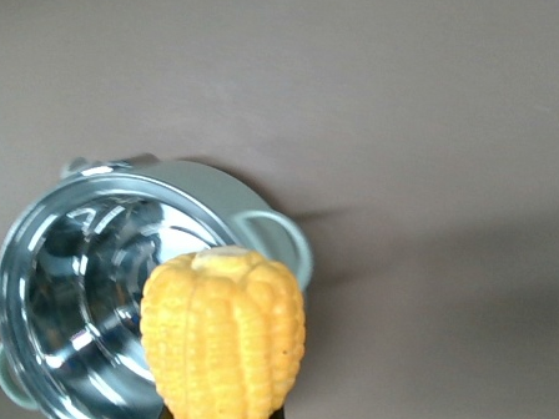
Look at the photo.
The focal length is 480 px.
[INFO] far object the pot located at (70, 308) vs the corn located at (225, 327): pot
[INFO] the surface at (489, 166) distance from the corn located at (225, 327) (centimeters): 35.3
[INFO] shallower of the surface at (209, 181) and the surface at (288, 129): surface at (209, 181)
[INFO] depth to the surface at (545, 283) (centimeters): 41.5
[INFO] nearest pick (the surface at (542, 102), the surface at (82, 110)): surface at (542, 102)
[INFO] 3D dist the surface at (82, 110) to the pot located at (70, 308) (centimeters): 20.2
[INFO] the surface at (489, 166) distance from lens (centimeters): 41.5
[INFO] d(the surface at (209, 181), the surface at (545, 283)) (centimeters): 29.8
